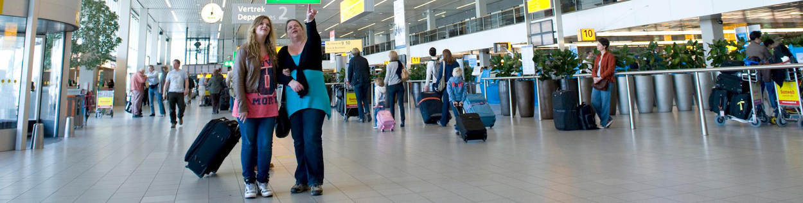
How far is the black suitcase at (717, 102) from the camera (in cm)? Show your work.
Edge pixels: (717, 88), (717, 113)
Actual size ~ 36.1 cm
Size in the image = 113 - 88 = 25 px
Focal length ~ 500 px
Depth = focal length * actual size / size in the image = 500 * 36.1 / 25 = 722.0 cm
